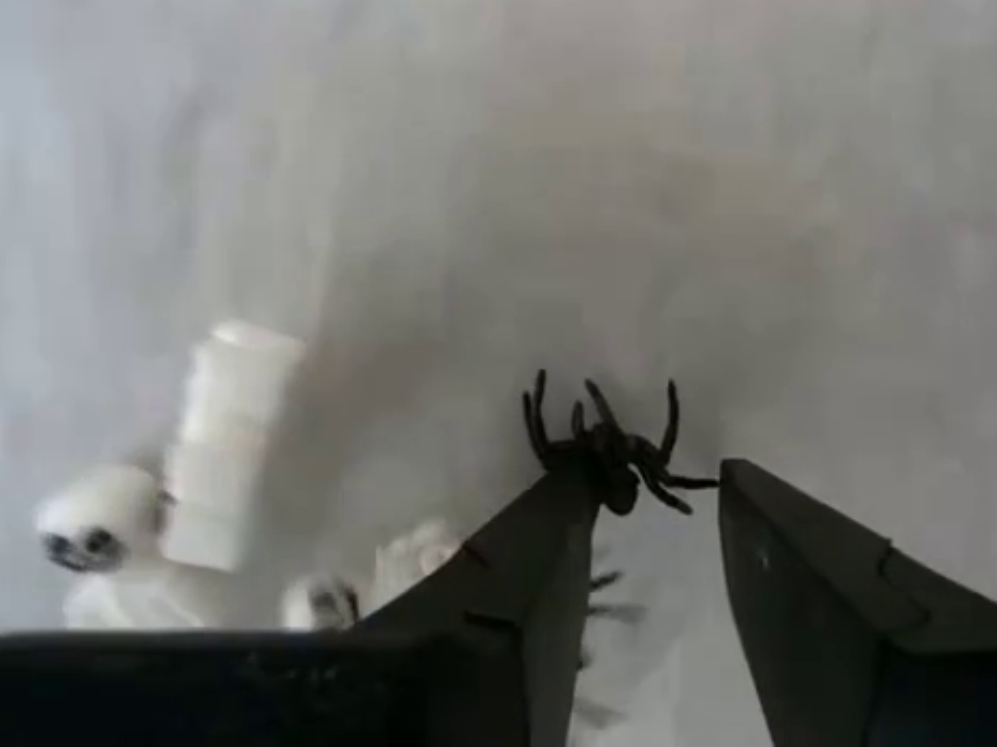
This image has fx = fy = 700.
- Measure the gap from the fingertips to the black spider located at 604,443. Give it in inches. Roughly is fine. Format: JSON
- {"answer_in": 1}
